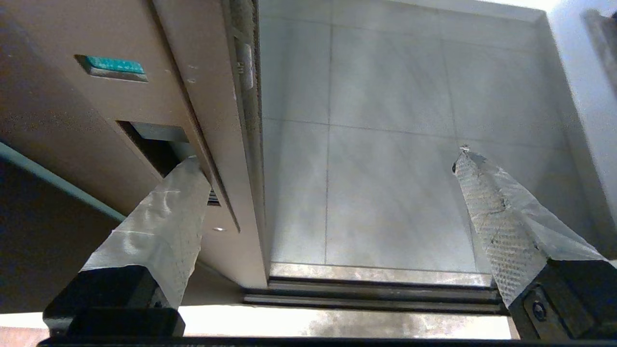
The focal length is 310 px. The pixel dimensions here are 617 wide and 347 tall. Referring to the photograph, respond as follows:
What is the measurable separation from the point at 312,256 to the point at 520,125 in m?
1.188

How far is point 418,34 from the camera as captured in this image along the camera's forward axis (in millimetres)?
1657

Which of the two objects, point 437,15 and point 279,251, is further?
point 437,15

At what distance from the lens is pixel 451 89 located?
1551 millimetres

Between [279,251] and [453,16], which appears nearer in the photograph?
[279,251]

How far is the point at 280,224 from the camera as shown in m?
1.266

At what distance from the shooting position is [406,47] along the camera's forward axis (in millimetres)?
1621

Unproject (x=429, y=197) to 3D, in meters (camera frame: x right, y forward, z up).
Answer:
(0.518, 1.344, -0.082)

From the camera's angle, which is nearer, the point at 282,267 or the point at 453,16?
the point at 282,267

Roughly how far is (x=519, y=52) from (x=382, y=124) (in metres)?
0.927

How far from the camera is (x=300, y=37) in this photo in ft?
5.197

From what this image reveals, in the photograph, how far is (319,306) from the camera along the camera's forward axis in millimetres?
1147

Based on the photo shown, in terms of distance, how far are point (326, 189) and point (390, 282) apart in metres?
0.445

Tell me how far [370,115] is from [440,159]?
0.369 m

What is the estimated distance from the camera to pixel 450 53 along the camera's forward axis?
1632 millimetres

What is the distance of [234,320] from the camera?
1.126 metres

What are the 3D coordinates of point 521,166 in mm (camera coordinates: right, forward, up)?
(977, 1428, 56)

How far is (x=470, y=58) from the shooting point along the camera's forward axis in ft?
5.356

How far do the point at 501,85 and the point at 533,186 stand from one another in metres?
0.548

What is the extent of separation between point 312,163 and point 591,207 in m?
1.270

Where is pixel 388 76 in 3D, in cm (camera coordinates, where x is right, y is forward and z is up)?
(39.3, 154.8, 50.1)
